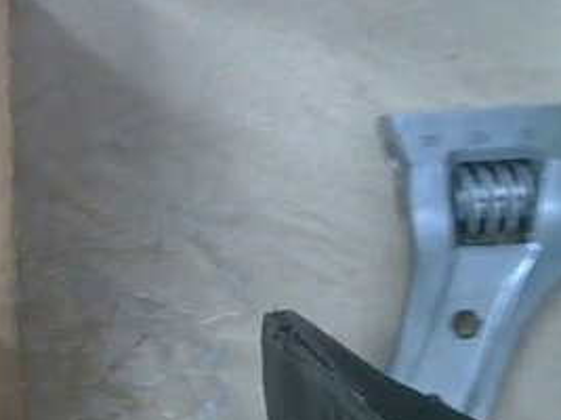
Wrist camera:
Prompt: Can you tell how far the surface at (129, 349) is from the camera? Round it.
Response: 0.21 m.

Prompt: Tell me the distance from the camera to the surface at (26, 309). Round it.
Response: 0.21 m.

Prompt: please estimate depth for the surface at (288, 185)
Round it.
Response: 0.21 m.

